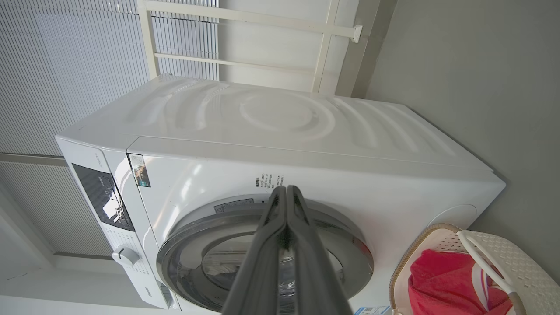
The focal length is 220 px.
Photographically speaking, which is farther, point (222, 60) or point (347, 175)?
point (222, 60)

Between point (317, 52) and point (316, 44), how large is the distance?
41 mm

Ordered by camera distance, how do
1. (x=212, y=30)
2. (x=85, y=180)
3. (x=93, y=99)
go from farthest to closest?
(x=93, y=99) > (x=212, y=30) > (x=85, y=180)

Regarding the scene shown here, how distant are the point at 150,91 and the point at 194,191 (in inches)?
15.33

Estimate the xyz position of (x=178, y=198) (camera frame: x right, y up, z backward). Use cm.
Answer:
(-19.9, -4.5, -42.5)

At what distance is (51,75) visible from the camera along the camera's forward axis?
3.814 ft

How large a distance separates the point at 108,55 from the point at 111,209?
113.9 centimetres

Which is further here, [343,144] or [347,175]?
[343,144]

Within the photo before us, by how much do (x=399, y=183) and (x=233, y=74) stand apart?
114.5 cm

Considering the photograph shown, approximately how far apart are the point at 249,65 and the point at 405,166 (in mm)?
1128

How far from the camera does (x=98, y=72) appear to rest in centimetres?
118.2

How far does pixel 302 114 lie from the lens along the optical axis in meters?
0.571

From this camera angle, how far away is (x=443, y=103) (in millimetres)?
638

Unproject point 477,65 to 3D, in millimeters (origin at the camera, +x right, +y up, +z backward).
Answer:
(517, 288, -525)

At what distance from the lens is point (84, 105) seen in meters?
1.296

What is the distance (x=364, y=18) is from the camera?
1.046 meters

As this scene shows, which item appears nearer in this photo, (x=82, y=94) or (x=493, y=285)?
(x=493, y=285)

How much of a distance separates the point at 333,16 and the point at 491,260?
1236mm

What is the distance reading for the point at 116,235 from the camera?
1.732ft

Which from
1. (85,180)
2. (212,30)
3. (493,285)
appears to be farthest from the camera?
(212,30)

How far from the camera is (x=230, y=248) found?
50.9 centimetres

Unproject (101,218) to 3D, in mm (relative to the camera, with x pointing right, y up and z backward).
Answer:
(-412, -98, -491)

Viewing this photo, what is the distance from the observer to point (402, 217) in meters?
0.449
